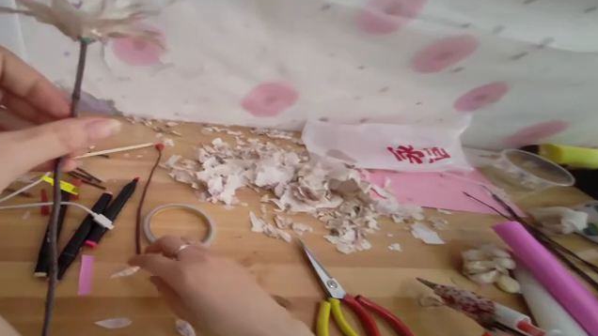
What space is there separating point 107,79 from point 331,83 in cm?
37.3

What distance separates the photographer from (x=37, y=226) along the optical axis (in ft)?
0.85

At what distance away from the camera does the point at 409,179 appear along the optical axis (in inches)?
26.32

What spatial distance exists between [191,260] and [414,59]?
0.54 m

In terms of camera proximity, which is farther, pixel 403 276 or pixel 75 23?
pixel 403 276

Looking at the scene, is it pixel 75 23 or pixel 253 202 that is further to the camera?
pixel 253 202

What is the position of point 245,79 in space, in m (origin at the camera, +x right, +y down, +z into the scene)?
(-0.084, -0.189, 0.497)

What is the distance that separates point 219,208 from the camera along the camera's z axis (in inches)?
15.79

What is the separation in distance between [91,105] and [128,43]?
15.0 centimetres

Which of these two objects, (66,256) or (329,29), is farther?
(329,29)

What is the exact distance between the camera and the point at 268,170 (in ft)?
1.57

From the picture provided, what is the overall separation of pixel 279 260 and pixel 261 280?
0.04 m

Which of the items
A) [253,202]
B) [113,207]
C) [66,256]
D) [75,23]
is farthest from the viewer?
[253,202]

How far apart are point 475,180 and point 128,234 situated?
0.67 m

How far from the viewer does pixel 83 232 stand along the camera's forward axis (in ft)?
0.88

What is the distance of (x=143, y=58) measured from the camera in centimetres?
39.6

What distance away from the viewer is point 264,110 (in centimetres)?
57.8

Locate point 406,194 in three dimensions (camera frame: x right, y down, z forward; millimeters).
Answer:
(167, 63, 631)

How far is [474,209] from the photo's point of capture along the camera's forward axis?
0.68 meters

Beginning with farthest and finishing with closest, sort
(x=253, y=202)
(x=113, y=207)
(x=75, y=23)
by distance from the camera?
(x=253, y=202) → (x=113, y=207) → (x=75, y=23)

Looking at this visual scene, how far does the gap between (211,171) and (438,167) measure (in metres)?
0.44

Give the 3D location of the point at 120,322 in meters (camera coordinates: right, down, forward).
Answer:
(-0.157, 0.197, 0.234)

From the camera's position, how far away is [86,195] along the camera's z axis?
31.6 centimetres
